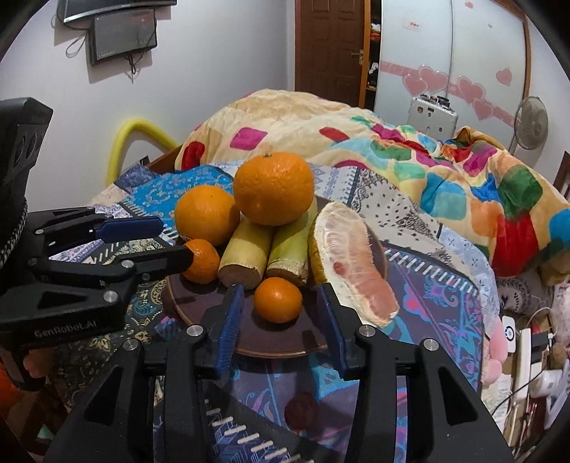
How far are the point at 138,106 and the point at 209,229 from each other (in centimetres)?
127.9

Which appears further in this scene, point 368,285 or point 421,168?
point 421,168

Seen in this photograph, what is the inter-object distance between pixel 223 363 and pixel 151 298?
14.6 centimetres

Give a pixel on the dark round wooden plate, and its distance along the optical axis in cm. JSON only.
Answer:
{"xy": [285, 338], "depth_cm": 13.6}

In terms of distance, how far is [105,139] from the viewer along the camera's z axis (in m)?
0.815

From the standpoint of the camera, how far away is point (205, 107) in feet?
4.547

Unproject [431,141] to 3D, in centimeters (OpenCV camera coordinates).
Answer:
(66.3, -40.9, 71.8)

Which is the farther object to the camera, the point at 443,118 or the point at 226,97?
the point at 226,97

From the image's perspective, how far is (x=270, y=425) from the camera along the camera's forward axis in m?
0.101

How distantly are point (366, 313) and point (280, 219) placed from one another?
0.090m

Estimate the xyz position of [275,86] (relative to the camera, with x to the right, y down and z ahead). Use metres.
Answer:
(-0.035, -1.696, 2.074)

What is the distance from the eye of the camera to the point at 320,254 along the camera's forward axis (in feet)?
0.476

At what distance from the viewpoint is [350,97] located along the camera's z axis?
2008mm

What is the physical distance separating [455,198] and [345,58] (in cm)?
232.9

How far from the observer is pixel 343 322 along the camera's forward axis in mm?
83

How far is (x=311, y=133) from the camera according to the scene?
509mm

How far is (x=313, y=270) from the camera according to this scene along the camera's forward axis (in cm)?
15.0

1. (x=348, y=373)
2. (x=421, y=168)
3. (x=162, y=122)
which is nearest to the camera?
(x=348, y=373)
